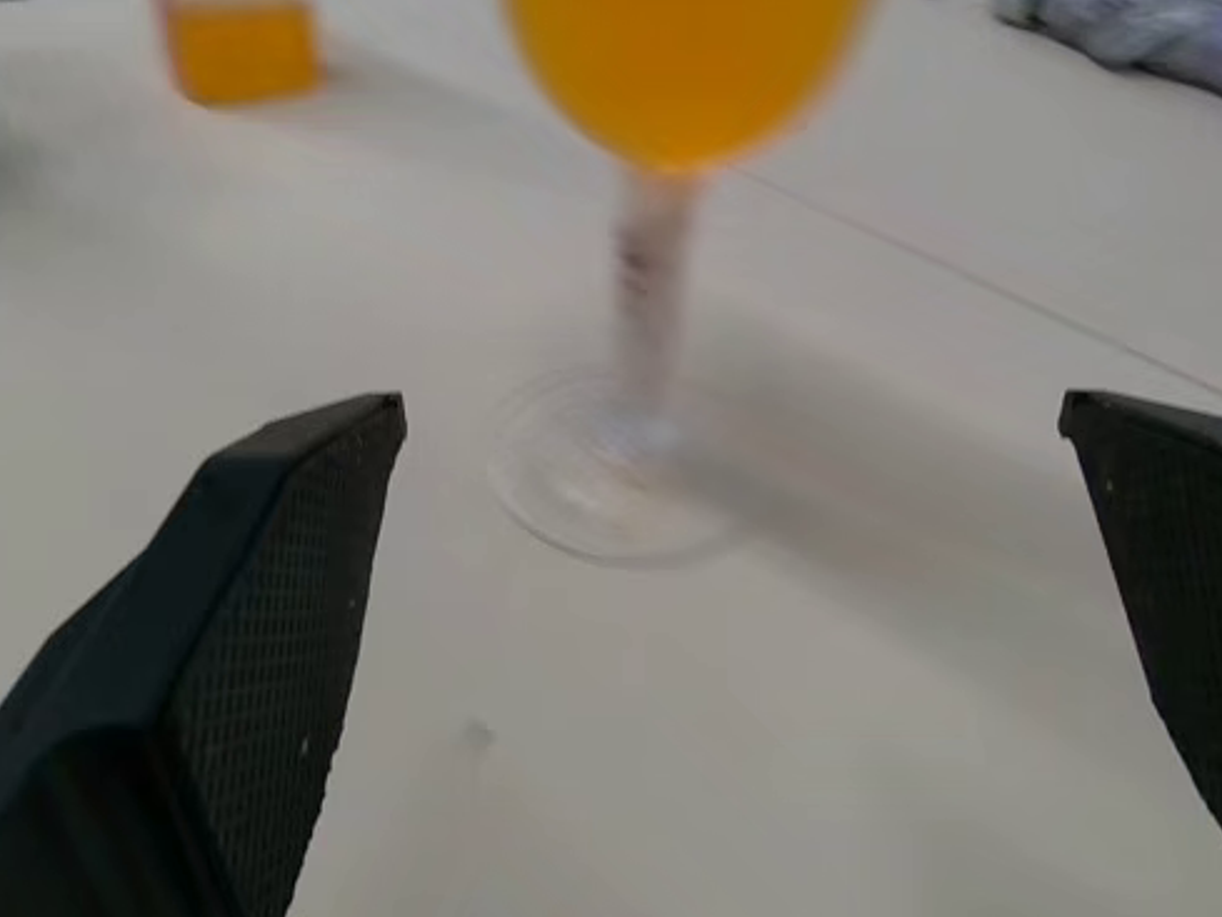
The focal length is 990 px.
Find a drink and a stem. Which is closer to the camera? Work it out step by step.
Drink: pixel (233, 48), depth: about 38.2 cm
Stem: pixel (660, 203), depth: about 19.0 cm
Compare the depths: 19.0 < 38.2
Answer: stem
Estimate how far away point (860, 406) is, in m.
0.27
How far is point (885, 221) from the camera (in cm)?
35.8
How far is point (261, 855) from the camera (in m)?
0.07
